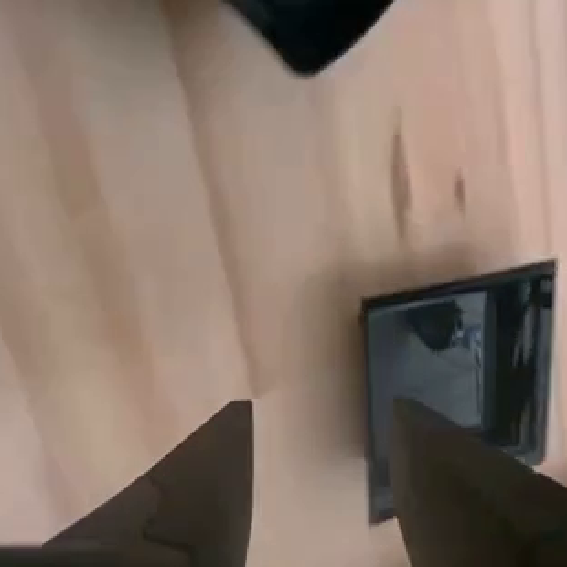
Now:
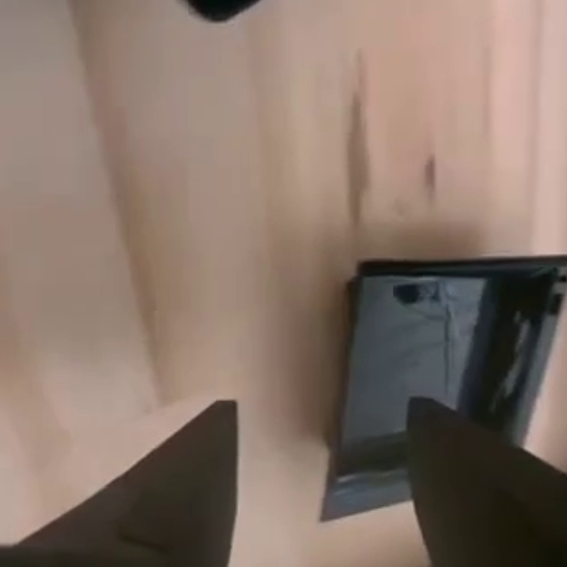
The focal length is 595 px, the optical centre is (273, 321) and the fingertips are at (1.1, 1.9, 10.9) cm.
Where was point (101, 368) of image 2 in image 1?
[205, 364]
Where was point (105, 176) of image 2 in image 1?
[208, 209]
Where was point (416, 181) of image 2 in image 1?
[448, 199]
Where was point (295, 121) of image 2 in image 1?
[349, 157]
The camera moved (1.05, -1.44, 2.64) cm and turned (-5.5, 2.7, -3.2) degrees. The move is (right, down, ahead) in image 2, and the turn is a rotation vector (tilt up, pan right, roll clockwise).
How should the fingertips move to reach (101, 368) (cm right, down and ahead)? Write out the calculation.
Same point in image 1: (205, 364)
Lens distortion: small
Corrected for the turn = (205, 364) rotated by (5.5, -2.7, 3.2) degrees = (176, 302)
Parallax in x = 176 - 101 = 75 px
Pixels from centre = 176 - 273 = -97 px
Depth = (focal length * move right - pixels from centre * move ahead) / parallax = (595 * 1.05 - (-97) * 2.64) / 75 = (624.75 - (-256.08)) / 75 = 880.83 / 75 = 11.7 cm
Right of the camera = (x - centre x) * depth / focal length = (101 - 273) * 11.7 / 595 = -3.4 cm
Down from the camera = (y - centre y) * depth / focal length = (368 - 321) * 11.7 / 595 = 0.9 cm
From the fingertips = (right, down, depth) - fingertips = (-3.4, 0.9, 11.7) - (1.1, 1.9, 10.9) = (-4.5, -1.0, 0.8) cm
Between the fingers? maybe
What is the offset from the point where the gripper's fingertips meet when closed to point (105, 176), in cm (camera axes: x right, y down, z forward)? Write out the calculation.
Same point in image 1: (208, 209)
Lens distortion: small
Corrected for the turn = (208, 209) rotated by (5.5, -2.7, 3.2) degrees = (186, 143)
Parallax in x = 186 - 105 = 81 px
Pixels from centre = 186 - 273 = -87 px
Depth = (focal length * move right - pixels from centre * move ahead) / parallax = (595 * 1.05 - (-87) * 2.64) / 81 = (624.75 - (-229.68)) / 81 = 854.43 / 81 = 10.5 cm
Right of the camera = (x - centre x) * depth / focal length = (105 - 273) * 10.5 / 595 = -3.0 cm
Down from the camera = (y - centre y) * depth / focal length = (176 - 321) * 10.5 / 595 = -2.6 cm
From the fingertips = (right, down, depth) - fingertips = (-3.0, -2.6, 10.5) - (1.1, 1.9, 10.9) = (-4.1, -4.5, -0.4) cm
Between the fingers? no
